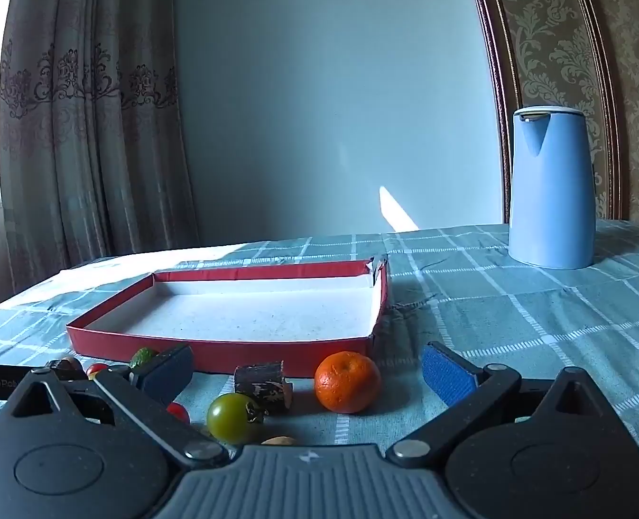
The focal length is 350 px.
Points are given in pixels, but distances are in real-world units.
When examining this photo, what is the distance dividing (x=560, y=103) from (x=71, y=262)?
1.55m

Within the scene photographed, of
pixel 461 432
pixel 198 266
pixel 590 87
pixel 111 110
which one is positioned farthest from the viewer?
pixel 111 110

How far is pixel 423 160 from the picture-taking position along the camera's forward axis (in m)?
1.08

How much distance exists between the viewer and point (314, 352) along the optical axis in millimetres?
250

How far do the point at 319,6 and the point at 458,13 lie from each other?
498mm

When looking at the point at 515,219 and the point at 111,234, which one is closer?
the point at 515,219

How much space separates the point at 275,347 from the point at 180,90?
57.25 inches

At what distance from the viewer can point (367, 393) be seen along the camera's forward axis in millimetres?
212

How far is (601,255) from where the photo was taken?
0.43 m

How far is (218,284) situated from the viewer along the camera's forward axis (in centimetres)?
45.3

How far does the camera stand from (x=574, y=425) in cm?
5.4

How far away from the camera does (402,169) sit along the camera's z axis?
3.649 ft

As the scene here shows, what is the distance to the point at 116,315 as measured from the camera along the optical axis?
0.38 meters

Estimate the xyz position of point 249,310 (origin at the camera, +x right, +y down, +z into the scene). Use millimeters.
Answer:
(-79, 58, 394)

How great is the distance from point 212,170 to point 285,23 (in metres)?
0.66

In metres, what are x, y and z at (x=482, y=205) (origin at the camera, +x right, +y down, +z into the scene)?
(0.517, -0.172, 1.039)

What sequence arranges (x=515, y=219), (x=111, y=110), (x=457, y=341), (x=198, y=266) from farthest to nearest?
(x=111, y=110) > (x=198, y=266) > (x=515, y=219) > (x=457, y=341)

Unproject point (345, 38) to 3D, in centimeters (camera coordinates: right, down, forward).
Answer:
(9.5, -76.6, 106.1)

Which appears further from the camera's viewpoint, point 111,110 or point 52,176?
point 111,110

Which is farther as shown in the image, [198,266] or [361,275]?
[198,266]

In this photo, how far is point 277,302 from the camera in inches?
16.15

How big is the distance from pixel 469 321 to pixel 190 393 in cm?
25.7

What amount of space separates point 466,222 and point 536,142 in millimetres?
694
